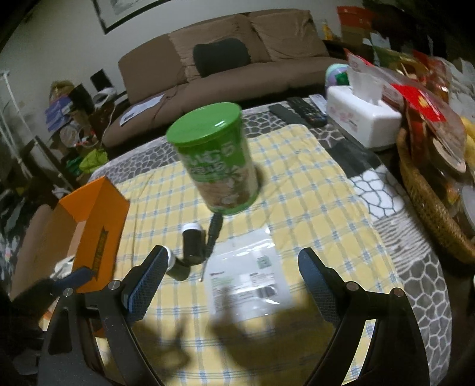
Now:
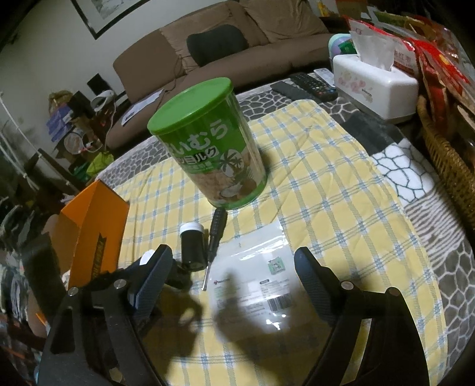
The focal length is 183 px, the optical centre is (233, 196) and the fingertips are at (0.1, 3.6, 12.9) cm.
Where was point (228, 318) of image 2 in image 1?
[222, 304]
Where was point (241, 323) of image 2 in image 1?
[233, 309]
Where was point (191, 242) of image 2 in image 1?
[192, 239]
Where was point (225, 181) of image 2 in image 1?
[226, 190]
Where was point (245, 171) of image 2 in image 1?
[243, 184]
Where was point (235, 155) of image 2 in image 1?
[237, 170]
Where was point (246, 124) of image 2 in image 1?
[246, 144]
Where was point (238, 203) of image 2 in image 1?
[233, 210]
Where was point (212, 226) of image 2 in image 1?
[210, 227]
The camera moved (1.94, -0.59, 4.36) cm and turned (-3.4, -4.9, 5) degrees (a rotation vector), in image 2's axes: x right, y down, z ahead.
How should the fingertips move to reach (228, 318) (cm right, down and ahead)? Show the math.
Match in image 1: (222, 304)
Lens distortion: too large to triangulate
Depth by eye ≈ 15.8 cm
Right of the camera ≈ -0.5 cm
Down from the camera ≈ 12.6 cm
Offset = (right, down, depth) - fingertips = (-0.5, 12.6, 15.8) - (0.1, 3.6, 12.9) = (-0.6, 9.0, 2.9) cm
If I closed now, would that point be between the fingertips? no
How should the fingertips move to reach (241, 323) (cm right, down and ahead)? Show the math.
Match in image 1: (233, 309)
Lens distortion: too large to triangulate
Depth by eye ≈ 15.0 cm
Right of the camera ≈ 0.8 cm
Down from the camera ≈ 12.6 cm
Offset = (right, down, depth) - fingertips = (0.8, 12.6, 15.0) - (0.1, 3.6, 12.9) = (0.7, 9.0, 2.1) cm
If I closed now, would that point be between the fingertips? no
